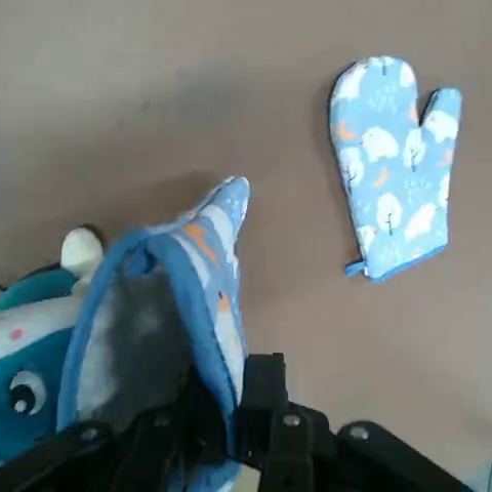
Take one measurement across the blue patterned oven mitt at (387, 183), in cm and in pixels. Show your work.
Actual size ≈ 25.9 cm
Edge pixels: (378, 281), (400, 60)
Apparent size = √((400 - 378)² + (281 - 60)²) = 222 px
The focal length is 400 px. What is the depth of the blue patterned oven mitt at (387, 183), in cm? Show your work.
Distance from the camera = focal length × actual size / apparent size = 400 × 25.9 / 222 = 46.7 cm
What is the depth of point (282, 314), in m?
0.497
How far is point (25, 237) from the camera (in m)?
0.356
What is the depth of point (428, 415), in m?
0.702
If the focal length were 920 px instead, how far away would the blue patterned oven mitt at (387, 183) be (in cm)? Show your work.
Distance from the camera = focal length × actual size / apparent size = 920 × 25.9 / 222 = 107.3 cm
